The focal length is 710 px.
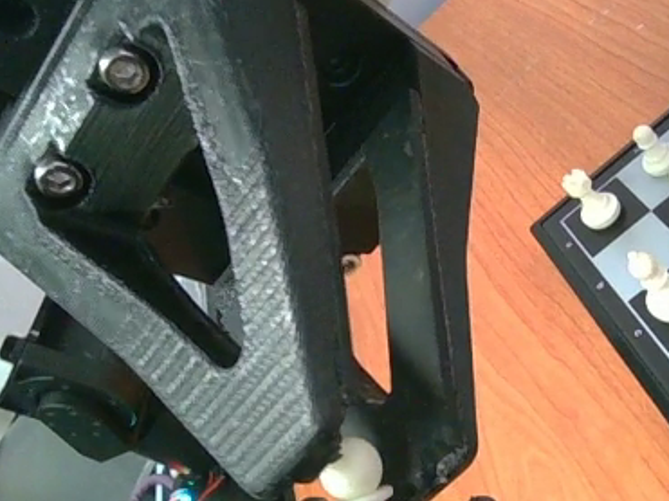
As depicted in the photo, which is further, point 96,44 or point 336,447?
point 96,44

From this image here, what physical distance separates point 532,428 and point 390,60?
213mm

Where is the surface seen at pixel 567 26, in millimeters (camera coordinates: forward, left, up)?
(442, -147, 142)

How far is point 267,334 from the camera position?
0.08m

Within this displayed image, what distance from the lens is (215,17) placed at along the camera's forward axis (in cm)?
9.1

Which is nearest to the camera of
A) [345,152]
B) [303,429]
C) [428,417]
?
[303,429]

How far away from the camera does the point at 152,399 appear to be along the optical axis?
40.1cm

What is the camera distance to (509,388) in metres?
0.32

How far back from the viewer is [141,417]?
1.290 ft

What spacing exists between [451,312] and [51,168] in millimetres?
64

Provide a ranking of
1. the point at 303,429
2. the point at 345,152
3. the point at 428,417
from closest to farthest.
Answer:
the point at 303,429
the point at 428,417
the point at 345,152

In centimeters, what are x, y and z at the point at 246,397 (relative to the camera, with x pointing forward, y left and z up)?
(8.0, 1.0, -1.7)

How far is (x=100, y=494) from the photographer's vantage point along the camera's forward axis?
0.56m

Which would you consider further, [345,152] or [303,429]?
[345,152]

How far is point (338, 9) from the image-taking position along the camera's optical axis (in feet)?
0.40

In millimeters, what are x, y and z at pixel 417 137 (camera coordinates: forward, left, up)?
(119, -14, 19)

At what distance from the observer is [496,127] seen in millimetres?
437

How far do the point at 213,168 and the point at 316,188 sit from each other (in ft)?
0.04

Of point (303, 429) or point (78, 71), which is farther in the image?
point (78, 71)

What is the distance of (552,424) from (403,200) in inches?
8.24

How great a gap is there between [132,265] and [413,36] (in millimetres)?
68

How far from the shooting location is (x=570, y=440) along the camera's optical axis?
0.28 m

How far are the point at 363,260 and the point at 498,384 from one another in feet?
0.52
